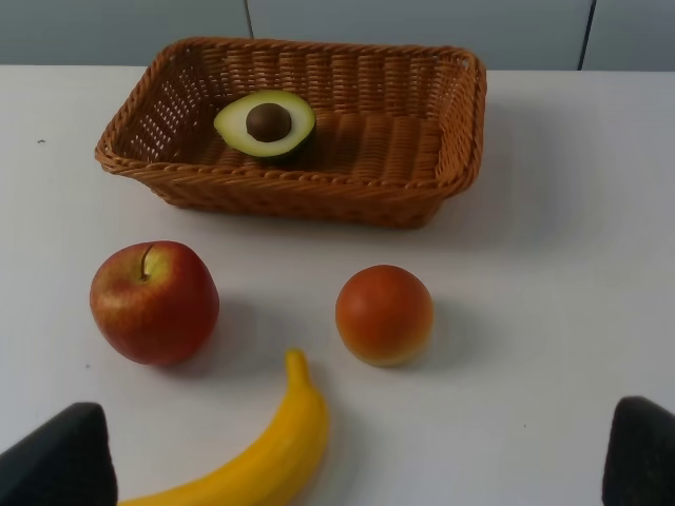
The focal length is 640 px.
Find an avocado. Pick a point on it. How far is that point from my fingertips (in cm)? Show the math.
Where the fingertips would meet: at (353, 414), depth ≈ 12.0 cm
Avocado: at (266, 123), depth ≈ 54.9 cm
Forward = object depth − fingertip depth = 54.9 − 12.0 = 42.9 cm
Right of the fingertips ≈ -6.5 cm
Down from the fingertips ≈ -14.1 cm
Distance = √(forward² + right² + down²) = √(42.9² + (-6.5)² + (-14.1)²) = 45.6 cm
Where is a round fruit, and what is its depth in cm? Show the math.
Pixel: (385, 314)
Opposite edges: (384, 265), (384, 366)
Span in the image = 366 − 265 = 101 px
True span ≈ 6.6 cm
Depth = focal length × true span ÷ span in the image = 640 × 6.6 ÷ 101 = 41.8 cm
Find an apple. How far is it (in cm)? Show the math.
Pixel: (154, 302)
Opposite edges: (127, 247), (184, 360)
Span in the image = √((184 − 127)² + (360 − 247)²) = 127 px
True span ≈ 8.2 cm
Depth = focal length × true span ÷ span in the image = 640 × 8.2 ÷ 127 = 41.3 cm
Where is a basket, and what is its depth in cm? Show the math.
Pixel: (454, 138)
Opposite edges: (114, 116), (483, 141)
Span in the image = √((483 − 114)² + (141 − 116)²) = 370 px
True span ≈ 30.1 cm
Depth = focal length × true span ÷ span in the image = 640 × 30.1 ÷ 370 = 52.1 cm
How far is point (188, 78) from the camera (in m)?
0.63
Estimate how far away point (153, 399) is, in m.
0.43
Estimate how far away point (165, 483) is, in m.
0.39
